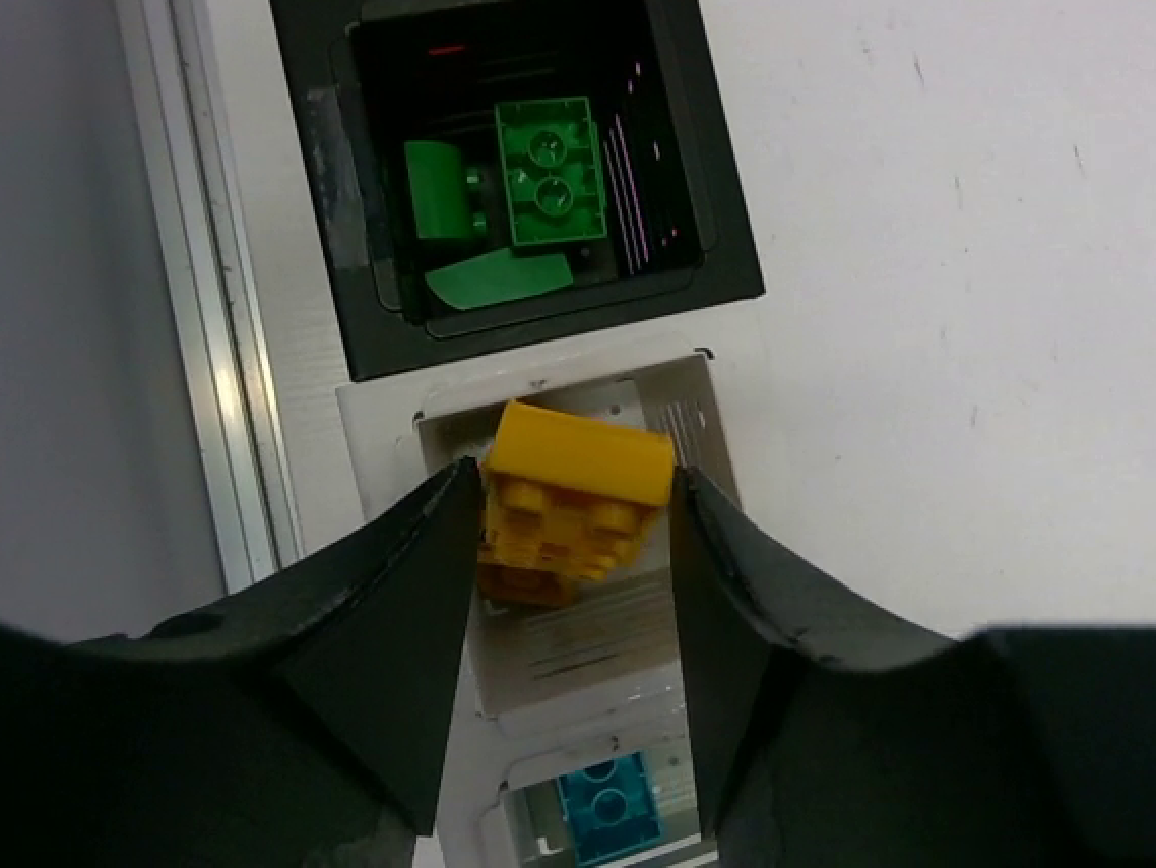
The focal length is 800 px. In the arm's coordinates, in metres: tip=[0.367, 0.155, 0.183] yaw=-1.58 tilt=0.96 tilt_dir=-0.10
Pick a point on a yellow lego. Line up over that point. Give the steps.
Yellow lego: at (567, 480)
Going straight down, the gripper lands at: (573, 479)
Gap right in the image ≈ -0.001 m
Gap up in the image ≈ 0.000 m
Image right, in the arm's axes = (cos(yaw), sin(yaw)) = (cos(-1.58), sin(-1.58)) = (-0.009, -1.000)
Image up, in the arm's axes = (-sin(yaw), cos(yaw)) = (1.000, -0.009)
Move = gap right * image right + gap up * image up = -0.001 * (-0.009, -1.000) + 0.000 * (1.000, -0.009) = (0.000, 0.001) m
Target = tip + move = (0.367, 0.155) + (0.000, 0.001) = (0.367, 0.156) m
Length of the move = sqrt(0.000^2 + 0.001^2) = 0.001 m
Already lined up (within 0.02 m)? 0.001 < 0.02, so yes
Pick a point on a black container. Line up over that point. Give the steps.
Black container: at (699, 198)
Going straight down, the gripper lands at: (573, 479)
Gap right in the image ≈ 0.035 m
Gap up in the image ≈ 0.069 m
Image right, in the arm's axes = (cos(yaw), sin(yaw)) = (cos(-1.58), sin(-1.58)) = (-0.009, -1.000)
Image up, in the arm's axes = (-sin(yaw), cos(yaw)) = (1.000, -0.009)
Move = gap right * image right + gap up * image up = 0.035 * (-0.009, -1.000) + 0.069 * (1.000, -0.009) = (0.069, -0.036) m
Target = tip + move = (0.367, 0.155) + (0.069, -0.036) = (0.436, 0.119) m
Length of the move = sqrt(0.069^2 + (-0.036)^2) = 0.078 m
Already lined up (within 0.02 m)? 0.078 >= 0.02, so no
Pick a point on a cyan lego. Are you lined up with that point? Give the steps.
Cyan lego: at (608, 806)
Going straight down, the gripper lands at: (573, 479)
Gap right in the image ≈ 0.027 m
Gap up in the image ≈ -0.124 m
Image right, in the arm's axes = (cos(yaw), sin(yaw)) = (cos(-1.58), sin(-1.58)) = (-0.009, -1.000)
Image up, in the arm's axes = (-sin(yaw), cos(yaw)) = (1.000, -0.009)
Move = gap right * image right + gap up * image up = 0.027 * (-0.009, -1.000) + (-0.124) * (1.000, -0.009) = (-0.124, -0.026) m
Target = tip + move = (0.367, 0.155) + (-0.124, -0.026) = (0.243, 0.129) m
Length of the move = sqrt((-0.124)^2 + (-0.026)^2) = 0.127 m
Lined up (within 0.02 m)? 0.127 >= 0.02, so no
